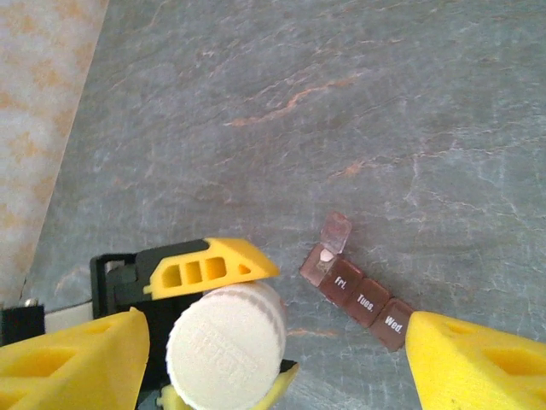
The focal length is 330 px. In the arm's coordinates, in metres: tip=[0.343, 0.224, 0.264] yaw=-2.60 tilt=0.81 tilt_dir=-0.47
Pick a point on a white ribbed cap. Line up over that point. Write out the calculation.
White ribbed cap: pixel (226, 343)
Going straight down, the gripper lands at: (408, 289)
Gap right in the image ≈ -0.030 m
Gap up in the image ≈ -0.010 m
Image right, in the arm's axes = (cos(yaw), sin(yaw)) = (cos(-2.60), sin(-2.60)) = (-0.857, -0.516)
Image up, in the arm's axes = (-sin(yaw), cos(yaw)) = (0.516, -0.857)
Move = gap right × image right + gap up × image up = -0.030 × (-0.857, -0.516) + (-0.010) × (0.516, -0.857) = (0.021, 0.024) m
Target = tip + move = (0.343, 0.224) + (0.021, 0.024) = (0.364, 0.248) m
Length of the move = √(0.021² + 0.024²) = 0.032 m
Lined up before the move (within 0.02 m)? 0.032 ≥ 0.02, so no
